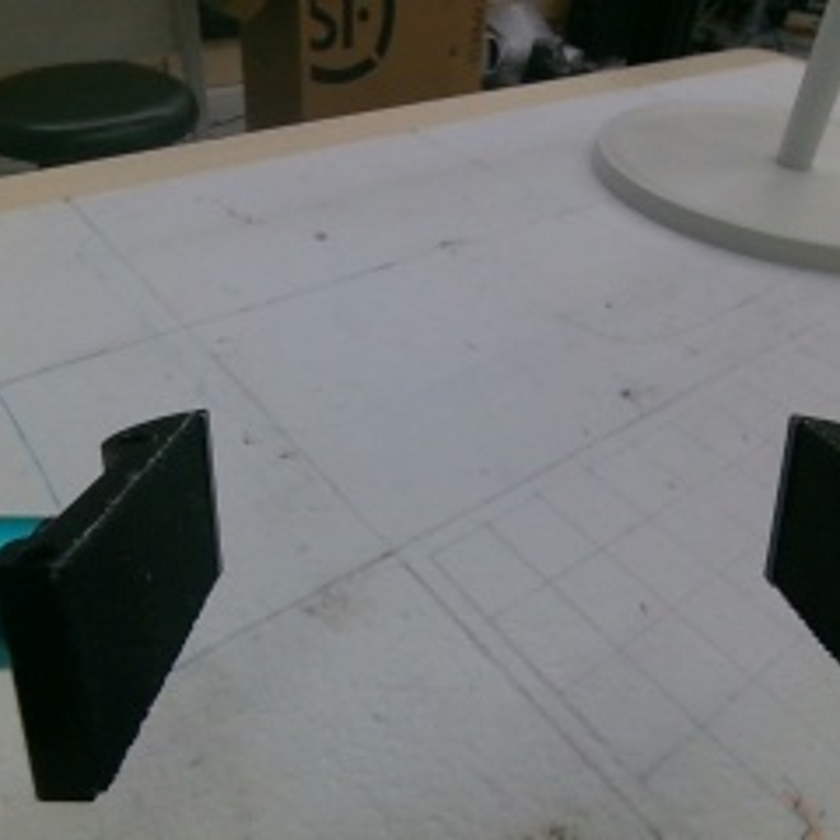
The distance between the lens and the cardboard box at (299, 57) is 163.7 cm.
